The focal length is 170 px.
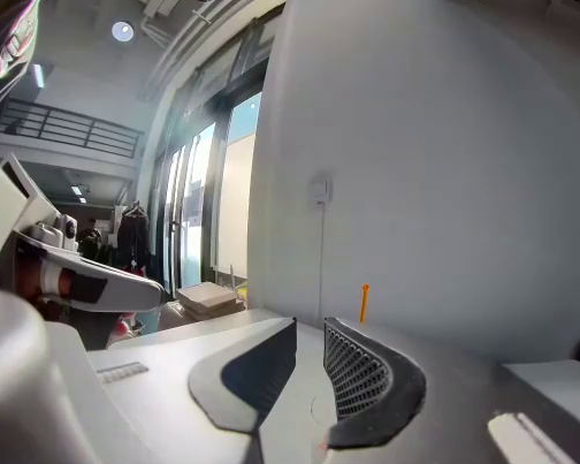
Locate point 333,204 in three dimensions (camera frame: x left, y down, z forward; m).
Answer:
(-0.157, -0.102, 0.618)

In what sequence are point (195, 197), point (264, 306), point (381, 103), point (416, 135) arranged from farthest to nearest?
1. point (195, 197)
2. point (264, 306)
3. point (381, 103)
4. point (416, 135)

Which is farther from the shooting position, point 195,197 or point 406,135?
point 195,197

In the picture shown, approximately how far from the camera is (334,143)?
624mm

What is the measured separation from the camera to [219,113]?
1.67m

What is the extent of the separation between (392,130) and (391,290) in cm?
54.5

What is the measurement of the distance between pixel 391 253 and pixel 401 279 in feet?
0.28

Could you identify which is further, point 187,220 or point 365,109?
point 187,220

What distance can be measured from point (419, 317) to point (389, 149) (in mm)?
560

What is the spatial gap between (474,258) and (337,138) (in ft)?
2.06

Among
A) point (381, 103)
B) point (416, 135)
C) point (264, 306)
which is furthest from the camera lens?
point (264, 306)

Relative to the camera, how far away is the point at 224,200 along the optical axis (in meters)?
1.55

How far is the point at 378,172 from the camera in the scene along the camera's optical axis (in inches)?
20.59

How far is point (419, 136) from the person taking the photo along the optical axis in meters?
0.44

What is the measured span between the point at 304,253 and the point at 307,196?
0.23 meters

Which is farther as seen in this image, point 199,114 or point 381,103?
point 199,114

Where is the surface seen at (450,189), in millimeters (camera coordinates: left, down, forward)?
(-472, -131, 382)

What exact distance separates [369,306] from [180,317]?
809mm

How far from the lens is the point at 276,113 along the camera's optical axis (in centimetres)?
81.0

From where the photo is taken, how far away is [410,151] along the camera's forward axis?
0.46 m

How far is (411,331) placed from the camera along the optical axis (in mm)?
419

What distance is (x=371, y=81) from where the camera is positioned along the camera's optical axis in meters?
0.53

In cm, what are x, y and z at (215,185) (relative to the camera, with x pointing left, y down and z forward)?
(72.1, -44.0, 162.4)
